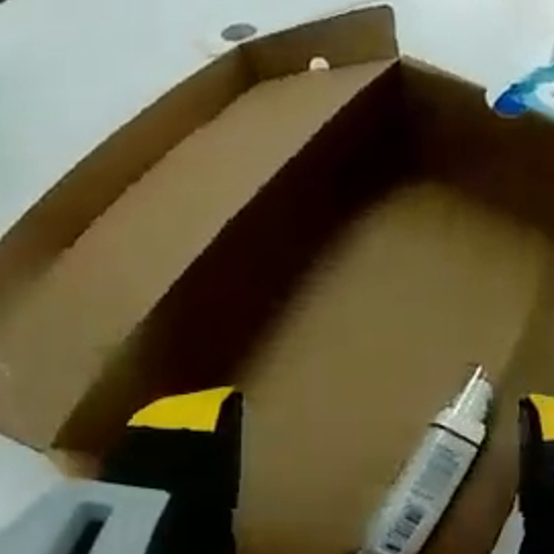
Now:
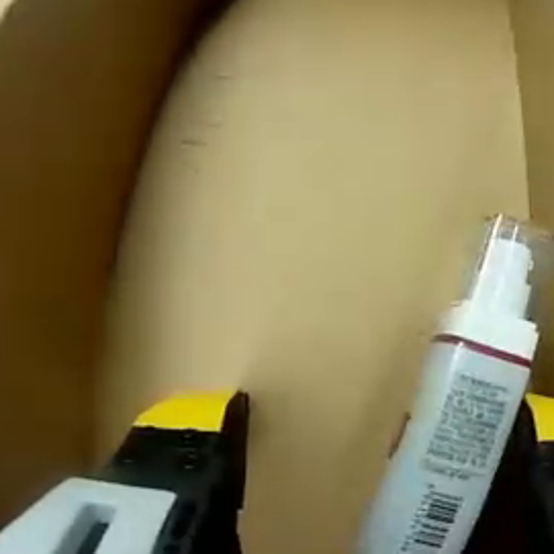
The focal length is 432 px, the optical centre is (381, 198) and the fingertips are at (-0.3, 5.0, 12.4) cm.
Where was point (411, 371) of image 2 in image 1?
[413, 440]
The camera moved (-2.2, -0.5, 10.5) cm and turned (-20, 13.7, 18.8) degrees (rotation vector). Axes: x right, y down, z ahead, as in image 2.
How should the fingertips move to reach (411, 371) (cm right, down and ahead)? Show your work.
Same point in image 1: (413, 440)
Lens distortion: too large to triangulate
Depth by eye ≈ 13.2 cm
Right of the camera ≈ 1.0 cm
Down from the camera ≈ 5.6 cm
Offset = (right, down, depth) - fingertips = (1.0, 5.6, 13.2) - (-0.3, 5.0, 12.4) = (1.3, 0.6, 0.8) cm
If I closed now, would that point be between the fingertips? maybe
